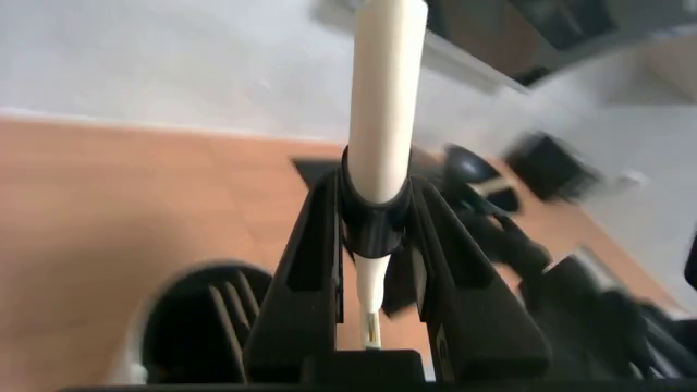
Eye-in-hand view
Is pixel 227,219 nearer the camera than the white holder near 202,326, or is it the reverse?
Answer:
The white holder near 202,326.
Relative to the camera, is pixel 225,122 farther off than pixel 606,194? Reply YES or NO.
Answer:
NO.
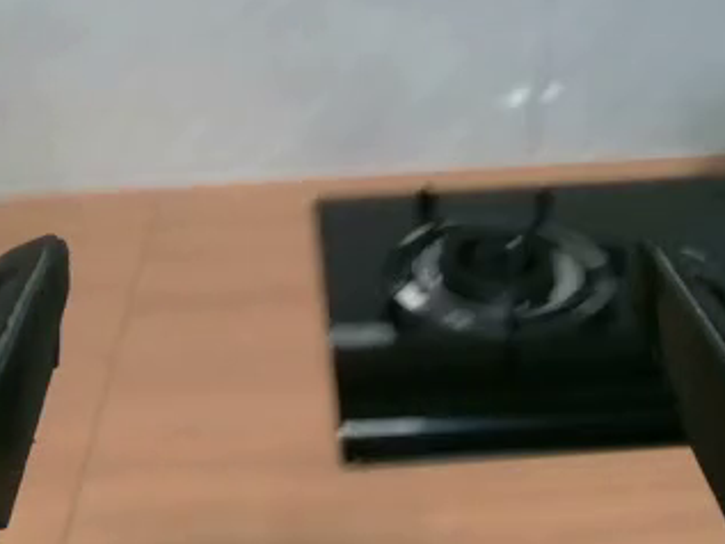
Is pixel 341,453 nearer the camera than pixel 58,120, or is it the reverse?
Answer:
Pixel 341,453.
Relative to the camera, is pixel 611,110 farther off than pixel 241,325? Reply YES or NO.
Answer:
YES.
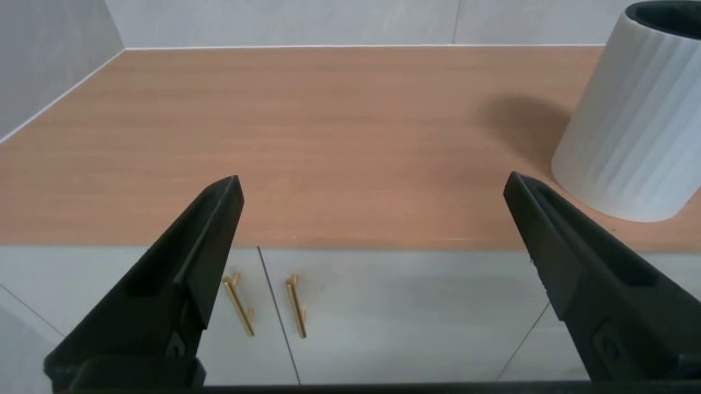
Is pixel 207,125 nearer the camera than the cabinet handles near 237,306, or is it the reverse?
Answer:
The cabinet handles near 237,306.
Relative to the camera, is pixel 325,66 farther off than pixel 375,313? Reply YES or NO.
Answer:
YES.
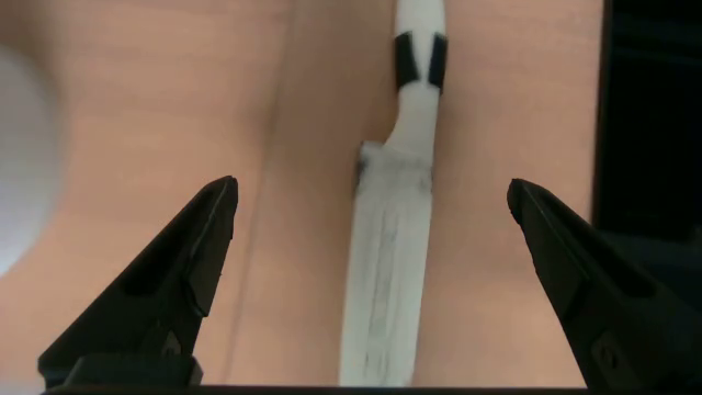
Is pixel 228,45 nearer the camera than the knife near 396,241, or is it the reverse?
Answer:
The knife near 396,241.
